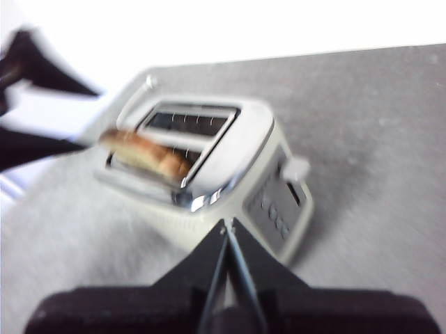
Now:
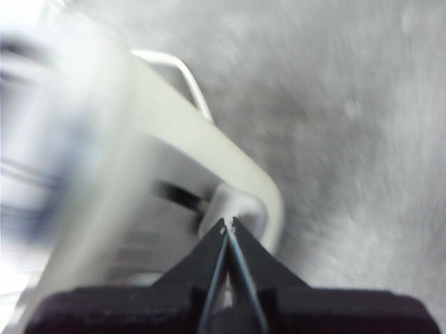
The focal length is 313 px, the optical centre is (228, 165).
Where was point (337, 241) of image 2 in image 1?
[341, 219]
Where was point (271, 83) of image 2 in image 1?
[304, 140]
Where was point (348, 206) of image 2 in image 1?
[348, 202]
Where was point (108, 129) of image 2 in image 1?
[270, 125]
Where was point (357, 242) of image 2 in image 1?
[352, 219]
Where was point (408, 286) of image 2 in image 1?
[379, 238]
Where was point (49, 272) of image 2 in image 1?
[249, 166]
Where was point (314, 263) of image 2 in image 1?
[328, 230]
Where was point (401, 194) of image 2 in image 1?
[376, 196]
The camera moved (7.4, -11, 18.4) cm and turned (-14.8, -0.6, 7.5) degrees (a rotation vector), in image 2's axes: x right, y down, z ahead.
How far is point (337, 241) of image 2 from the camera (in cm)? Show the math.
In image 1: (341, 219)
Lens distortion: small
Without the rotation = (341, 219) rotated by (14.8, 0.6, -7.5) degrees = (345, 122)
Shift in y = 122 − 241 = -119 px
Pixels from centre = 122 − 165 = -43 px
Depth = (focal length × move down − pixels from centre × move ahead) / shift = (313 × (-11) − (-43) × 18.4) / (-119) = (-3443 − (-791.2)) / (-119) = -2651.8 / (-119) = 22.3 cm
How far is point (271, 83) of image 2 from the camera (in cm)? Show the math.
In image 1: (304, 140)
Lens distortion: small
Without the rotation = (304, 140) rotated by (14.8, 0.6, -7.5) degrees = (303, 44)
Shift in y = 44 − 83 = -39 px
Pixels from centre = 44 − 165 = -121 px
Depth = (focal length × move down − pixels from centre × move ahead) / shift = (313 × (-11) − (-121) × 18.4) / (-39) = (-3443 − (-2226.4)) / (-39) = -1216.6 / (-39) = 31.2 cm
